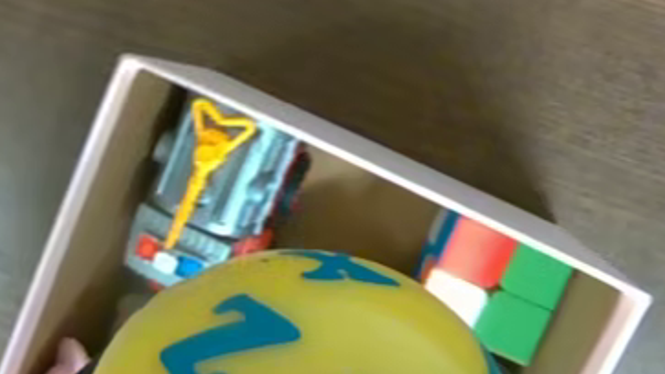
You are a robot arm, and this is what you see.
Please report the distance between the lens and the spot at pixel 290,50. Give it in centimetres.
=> 29.1
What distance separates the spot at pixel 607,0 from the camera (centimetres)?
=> 27.5
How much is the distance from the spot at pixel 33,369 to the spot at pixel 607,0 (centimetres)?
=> 29.6
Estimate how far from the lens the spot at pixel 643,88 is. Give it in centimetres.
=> 27.9
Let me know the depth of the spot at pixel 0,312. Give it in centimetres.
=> 32.6
